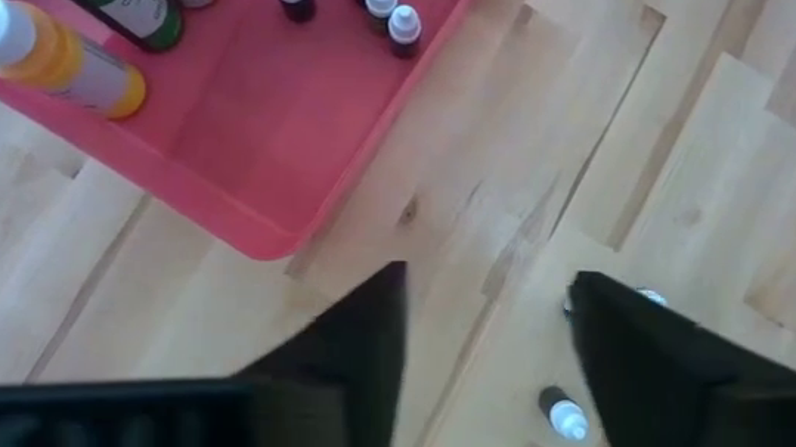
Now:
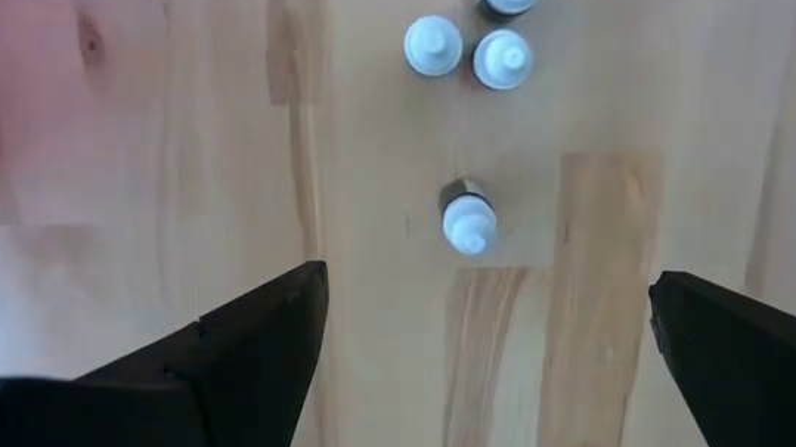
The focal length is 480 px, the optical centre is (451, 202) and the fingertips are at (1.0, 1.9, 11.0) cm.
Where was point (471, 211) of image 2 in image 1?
[574, 412]
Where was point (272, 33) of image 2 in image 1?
[502, 256]
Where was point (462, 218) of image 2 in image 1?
[570, 416]
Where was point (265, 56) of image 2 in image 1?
[491, 266]
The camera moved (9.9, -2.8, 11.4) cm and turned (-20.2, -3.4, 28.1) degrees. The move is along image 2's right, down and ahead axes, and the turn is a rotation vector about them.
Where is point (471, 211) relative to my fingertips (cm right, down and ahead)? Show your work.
In image 1: (574, 412)
Lens distortion: small
With the camera's turn undone = (574, 412) rotated by (20.2, 3.4, -28.1) degrees = (637, 156)
Parallax in x = 637 - 471 = 166 px
Pixels from centre = 637 - 451 = 186 px
Depth = (focal length * move right - pixels from centre * move ahead) / parallax = (480 * 9.9 - 186 * 11.4) / 166 = (4752 - 2120.4) / 166 = 2631.6 / 166 = 15.9 cm
Right of the camera = (x - centre x) * depth / focal length = (471 - 451) * 15.9 / 480 = 0.7 cm
Down from the camera = (y - centre y) * depth / focal length = (211 - 202) * 15.9 / 480 = 0.3 cm
Offset = (right, down, depth) - fingertips = (0.7, 0.3, 15.9) - (1.0, 1.9, 11.0) = (-0.3, -1.6, 4.9) cm
Between the fingers? no
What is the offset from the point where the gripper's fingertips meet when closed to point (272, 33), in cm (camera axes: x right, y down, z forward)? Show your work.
In image 1: (502, 256)
Lens distortion: small
With the camera's turn undone = (502, 256) rotated by (20.2, 3.4, -28.1) degrees = (510, 51)
Parallax in x = 510 - 272 = 238 px
Pixels from centre = 510 - 451 = 59 px
Depth = (focal length * move right - pixels from centre * move ahead) / parallax = (480 * 9.9 - 59 * 11.4) / 238 = (4752 - 672.6) / 238 = 4079.4 / 238 = 17.1 cm
Right of the camera = (x - centre x) * depth / focal length = (272 - 451) * 17.1 / 480 = -6.4 cm
Down from the camera = (y - centre y) * depth / focal length = (33 - 202) * 17.1 / 480 = -6.0 cm
Offset = (right, down, depth) - fingertips = (-6.4, -6.0, 17.1) - (1.0, 1.9, 11.0) = (-7.4, -7.9, 6.1) cm
Between the fingers? no
